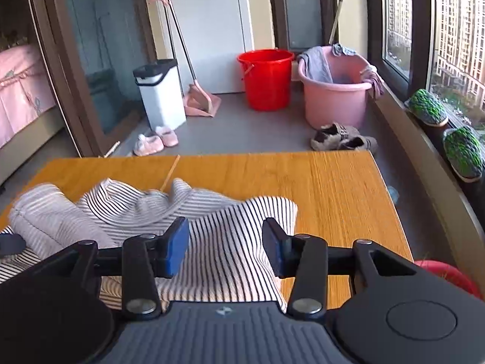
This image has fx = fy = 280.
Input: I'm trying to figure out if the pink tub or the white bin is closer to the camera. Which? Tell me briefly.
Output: The pink tub, it seems.
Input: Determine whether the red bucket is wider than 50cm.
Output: No
